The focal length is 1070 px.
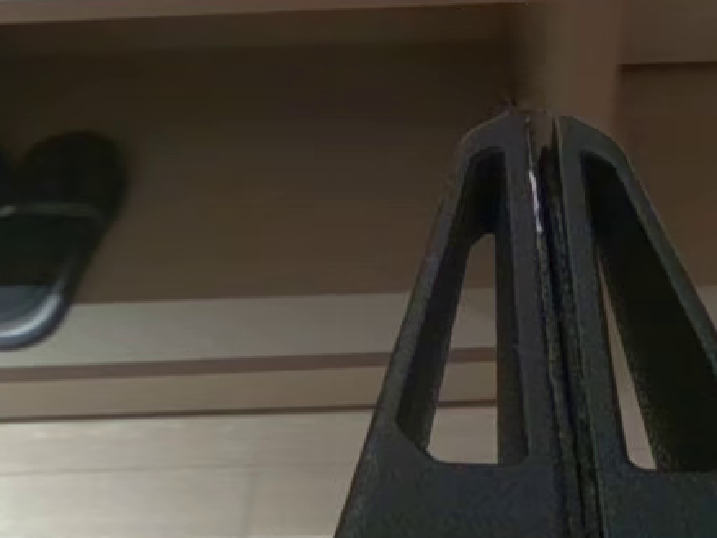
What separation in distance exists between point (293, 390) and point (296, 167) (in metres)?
0.26

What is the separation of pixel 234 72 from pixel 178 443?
1.479 feet

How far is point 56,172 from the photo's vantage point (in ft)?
3.56

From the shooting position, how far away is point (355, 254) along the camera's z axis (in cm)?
101.2

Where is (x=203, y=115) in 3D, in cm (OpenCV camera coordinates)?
(-16.6, -16.9, 117.3)

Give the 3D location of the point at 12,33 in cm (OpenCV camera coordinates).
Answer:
(-39.9, -27.5, 126.0)

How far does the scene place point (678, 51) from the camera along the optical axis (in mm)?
1252

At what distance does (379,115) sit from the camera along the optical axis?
1.15m

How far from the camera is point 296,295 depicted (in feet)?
3.23

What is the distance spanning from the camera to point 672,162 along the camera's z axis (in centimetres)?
115.0

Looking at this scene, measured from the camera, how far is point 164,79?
4.018 ft

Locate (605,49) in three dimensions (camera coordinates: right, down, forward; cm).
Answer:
(17.0, -15.0, 71.1)

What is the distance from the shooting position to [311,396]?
966 millimetres

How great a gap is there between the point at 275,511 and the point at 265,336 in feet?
0.49

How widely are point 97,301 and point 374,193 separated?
0.926 feet

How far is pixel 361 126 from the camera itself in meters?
1.14
